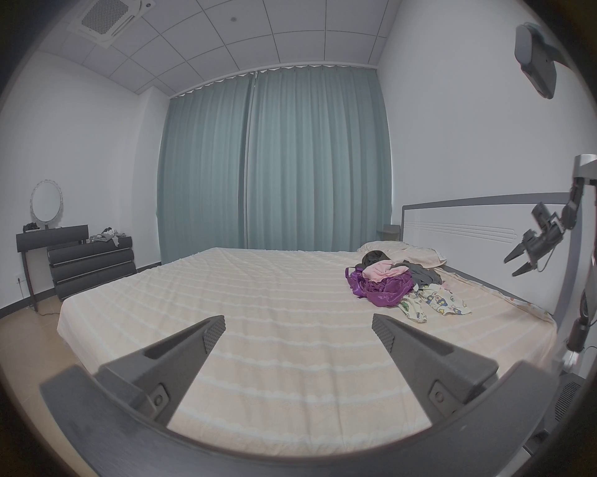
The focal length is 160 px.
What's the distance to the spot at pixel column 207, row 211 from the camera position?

~189.5 centimeters

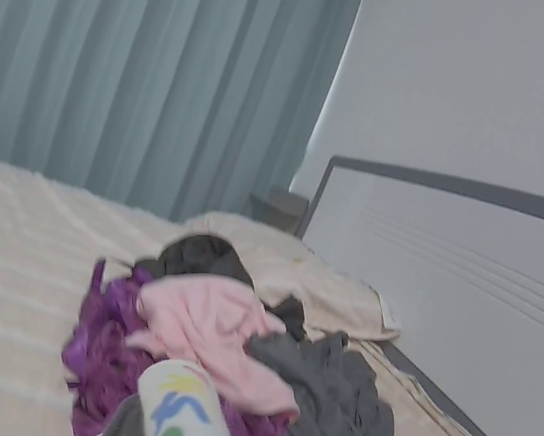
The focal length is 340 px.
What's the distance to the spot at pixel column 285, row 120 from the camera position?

~165.7 centimeters

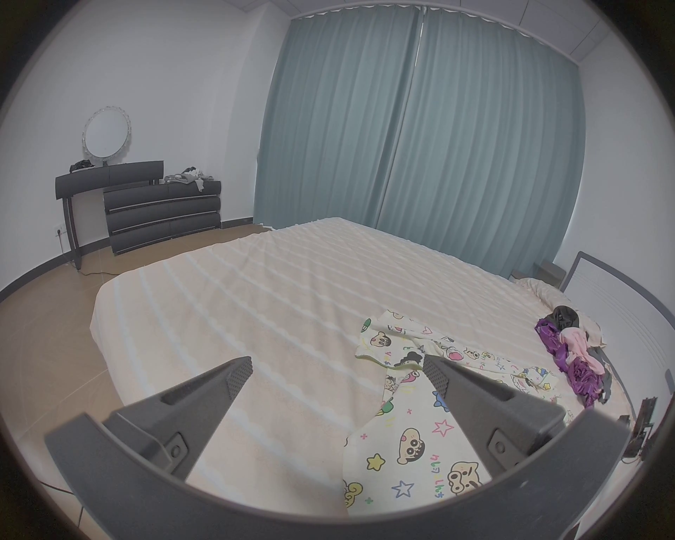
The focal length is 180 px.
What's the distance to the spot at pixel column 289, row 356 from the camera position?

~27.5 centimeters

